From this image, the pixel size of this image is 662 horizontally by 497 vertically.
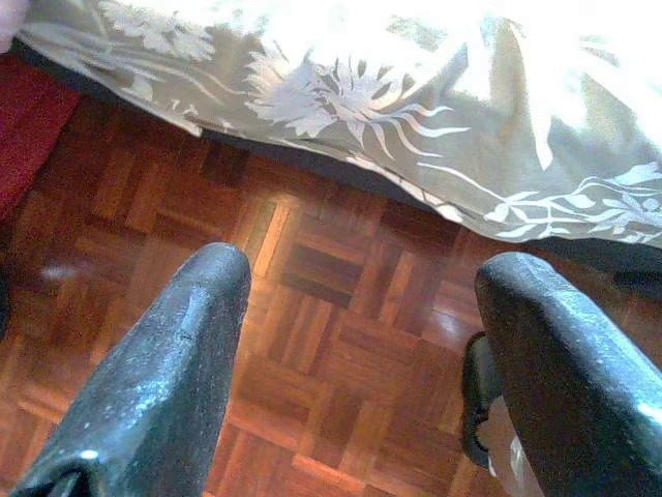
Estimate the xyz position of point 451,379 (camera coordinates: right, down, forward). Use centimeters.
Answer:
(19.4, 21.1, 66.8)

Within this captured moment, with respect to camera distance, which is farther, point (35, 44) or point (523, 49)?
point (35, 44)

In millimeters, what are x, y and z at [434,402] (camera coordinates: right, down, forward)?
(168, 249, 670)

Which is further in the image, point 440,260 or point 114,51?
point 440,260

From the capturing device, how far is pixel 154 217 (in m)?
0.729

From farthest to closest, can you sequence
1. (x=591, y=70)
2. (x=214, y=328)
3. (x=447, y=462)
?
(x=447, y=462)
(x=591, y=70)
(x=214, y=328)

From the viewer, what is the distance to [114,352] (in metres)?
0.063

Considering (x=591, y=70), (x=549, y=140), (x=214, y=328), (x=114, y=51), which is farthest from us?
(x=114, y=51)

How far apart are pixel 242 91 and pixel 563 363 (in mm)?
361

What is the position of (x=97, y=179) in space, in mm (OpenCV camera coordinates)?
(-421, -124, 746)

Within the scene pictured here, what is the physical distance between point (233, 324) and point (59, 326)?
32.01 inches

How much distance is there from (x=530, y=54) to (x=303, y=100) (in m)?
0.177

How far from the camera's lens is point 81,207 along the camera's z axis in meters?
0.748

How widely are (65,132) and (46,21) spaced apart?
456 millimetres

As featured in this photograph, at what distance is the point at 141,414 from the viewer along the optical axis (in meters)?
0.052

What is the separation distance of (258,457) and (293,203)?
0.427 m

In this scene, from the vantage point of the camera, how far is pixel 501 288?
0.090 m

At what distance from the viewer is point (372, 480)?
0.671 m

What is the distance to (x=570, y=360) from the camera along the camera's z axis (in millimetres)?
65

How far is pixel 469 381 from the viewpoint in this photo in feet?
2.126

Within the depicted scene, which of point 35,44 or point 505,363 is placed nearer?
point 505,363

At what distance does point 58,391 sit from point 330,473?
49.9 centimetres

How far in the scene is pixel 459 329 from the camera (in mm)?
670
